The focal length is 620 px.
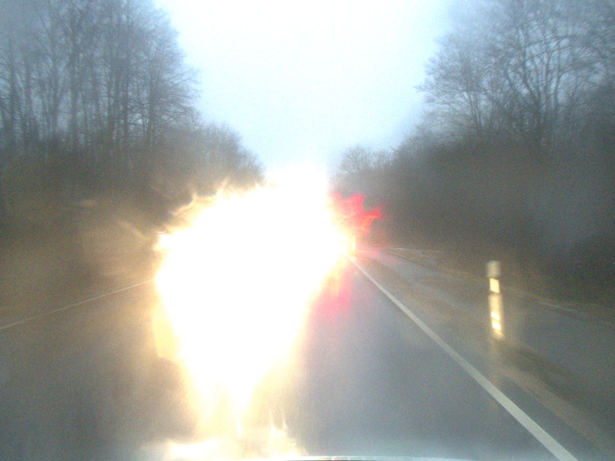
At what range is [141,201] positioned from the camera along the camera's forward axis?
47228 millimetres

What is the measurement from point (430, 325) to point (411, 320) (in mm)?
737

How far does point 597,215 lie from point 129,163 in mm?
22250

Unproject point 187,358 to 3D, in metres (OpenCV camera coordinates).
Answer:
(-1.44, 1.47, 7.52)

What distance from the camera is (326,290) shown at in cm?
2369

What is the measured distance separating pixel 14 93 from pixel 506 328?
88.0 ft

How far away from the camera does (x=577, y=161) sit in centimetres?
2286

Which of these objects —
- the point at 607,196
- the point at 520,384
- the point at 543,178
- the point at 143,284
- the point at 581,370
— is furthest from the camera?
the point at 543,178

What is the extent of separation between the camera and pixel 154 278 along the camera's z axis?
2085 cm

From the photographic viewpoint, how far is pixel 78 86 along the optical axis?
106ft

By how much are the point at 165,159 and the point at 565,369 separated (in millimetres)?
35790

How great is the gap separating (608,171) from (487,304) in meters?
14.9

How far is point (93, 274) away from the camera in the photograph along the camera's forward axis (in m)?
28.7

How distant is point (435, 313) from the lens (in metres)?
11.7

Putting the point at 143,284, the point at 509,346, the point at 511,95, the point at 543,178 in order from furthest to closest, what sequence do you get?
1. the point at 543,178
2. the point at 511,95
3. the point at 143,284
4. the point at 509,346

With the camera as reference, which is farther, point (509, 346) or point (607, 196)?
point (607, 196)

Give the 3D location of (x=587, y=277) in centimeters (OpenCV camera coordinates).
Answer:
(977, 157, 2130)

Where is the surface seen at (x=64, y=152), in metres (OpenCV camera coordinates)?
(-12.46, -3.80, 32.33)

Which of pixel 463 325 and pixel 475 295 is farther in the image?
pixel 463 325

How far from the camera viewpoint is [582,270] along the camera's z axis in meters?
22.7

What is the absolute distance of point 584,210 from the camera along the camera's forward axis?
70.9 feet

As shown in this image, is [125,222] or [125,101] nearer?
[125,101]

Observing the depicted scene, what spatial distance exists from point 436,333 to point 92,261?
22875mm
